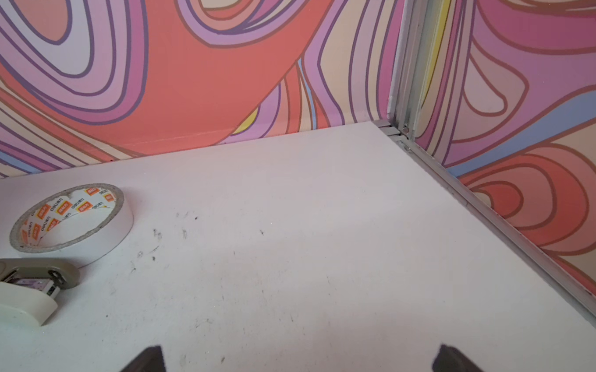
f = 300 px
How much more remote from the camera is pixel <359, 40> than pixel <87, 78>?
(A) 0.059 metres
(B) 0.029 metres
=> A
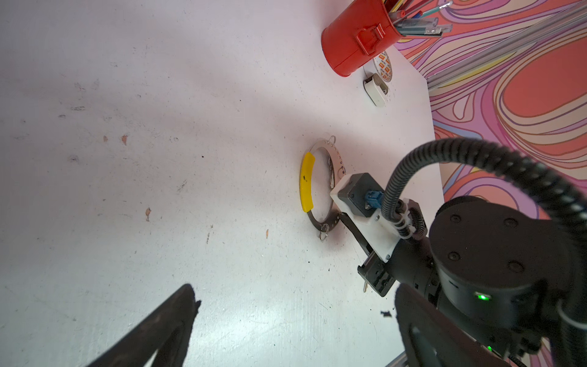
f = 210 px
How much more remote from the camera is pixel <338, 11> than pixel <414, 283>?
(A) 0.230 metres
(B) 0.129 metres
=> A
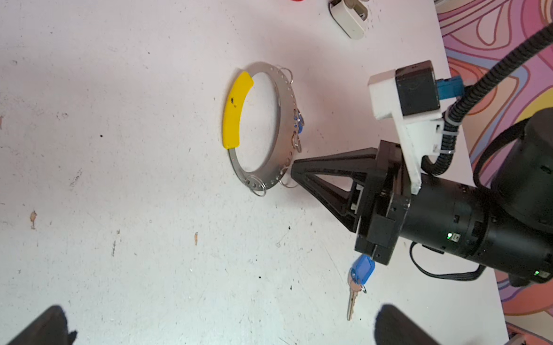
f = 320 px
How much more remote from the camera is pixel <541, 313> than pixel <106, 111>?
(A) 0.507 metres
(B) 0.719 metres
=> A
